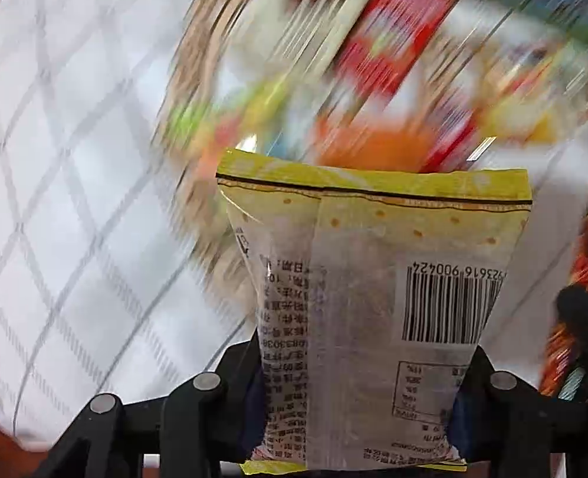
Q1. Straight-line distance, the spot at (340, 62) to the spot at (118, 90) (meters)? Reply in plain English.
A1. The spot at (340, 62) and the spot at (118, 90) sit about 0.157 meters from each other.

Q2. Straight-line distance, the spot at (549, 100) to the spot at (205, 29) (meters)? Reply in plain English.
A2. The spot at (549, 100) and the spot at (205, 29) sit about 0.288 meters from each other.

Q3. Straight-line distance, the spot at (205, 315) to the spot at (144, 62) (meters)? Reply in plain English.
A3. The spot at (205, 315) and the spot at (144, 62) sit about 0.181 meters from each other.

